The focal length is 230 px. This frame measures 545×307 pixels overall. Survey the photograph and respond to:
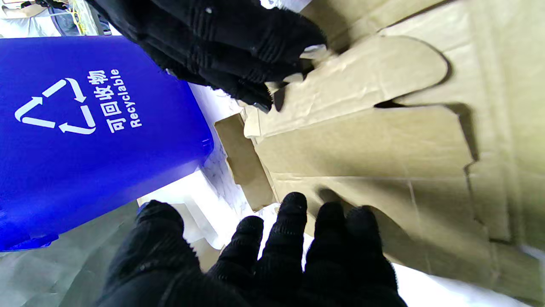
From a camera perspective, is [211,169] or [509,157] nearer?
[509,157]

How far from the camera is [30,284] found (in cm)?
57.6

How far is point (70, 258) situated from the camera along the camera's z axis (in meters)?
0.642

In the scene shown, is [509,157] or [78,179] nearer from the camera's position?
[509,157]

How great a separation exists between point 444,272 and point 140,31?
195mm

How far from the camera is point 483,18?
7.6 centimetres

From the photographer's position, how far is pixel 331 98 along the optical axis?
0.427 ft

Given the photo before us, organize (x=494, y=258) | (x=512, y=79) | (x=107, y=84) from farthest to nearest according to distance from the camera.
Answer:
(x=107, y=84) → (x=494, y=258) → (x=512, y=79)

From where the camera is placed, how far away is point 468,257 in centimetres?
10.9

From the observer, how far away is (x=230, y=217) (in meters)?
0.400

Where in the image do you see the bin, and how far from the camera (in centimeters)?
(85, 141), 24.8 centimeters

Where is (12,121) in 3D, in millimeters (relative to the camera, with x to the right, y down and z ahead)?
(-250, -41, 223)

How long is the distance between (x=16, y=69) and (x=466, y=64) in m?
0.374

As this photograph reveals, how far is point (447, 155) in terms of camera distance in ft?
0.316

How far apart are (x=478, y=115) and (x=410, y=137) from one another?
0.078ft

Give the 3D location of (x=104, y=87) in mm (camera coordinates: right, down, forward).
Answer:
(-190, -88, 270)

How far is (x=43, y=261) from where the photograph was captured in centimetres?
62.3

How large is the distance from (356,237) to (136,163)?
0.258 metres
